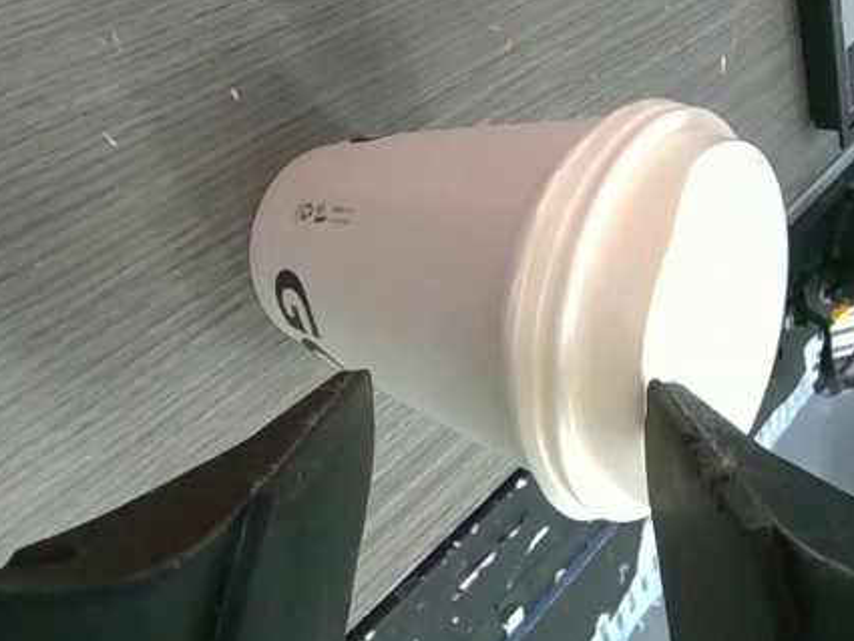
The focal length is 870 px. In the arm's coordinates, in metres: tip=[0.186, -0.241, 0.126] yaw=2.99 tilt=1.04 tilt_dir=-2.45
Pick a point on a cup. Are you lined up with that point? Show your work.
Cup: at (529, 268)
Going straight down, the gripper lands at: (180, 304)
Offset right in the picture ≈ 0.008 m
Offset up in the picture ≈ 0.019 m
Picture right, in the arm's axes = (cos(yaw), sin(yaw)) = (cos(2.99), sin(2.99)) = (-0.989, 0.151)
Picture up, in the arm's axes = (-sin(yaw), cos(yaw)) = (-0.151, -0.989)
Move = offset right * picture right + offset up * picture up = 0.008 * (-0.989, 0.151) + 0.019 * (-0.151, -0.989) = (-0.011, -0.018) m
New position = tip + move = (0.186, -0.241) + (-0.011, -0.018) = (0.175, -0.259) m
Distance to move = sqrt((-0.011)^2 + (-0.018)^2) = 0.021 m
Lined up (within 0.02 m)? 0.021 >= 0.02, so no
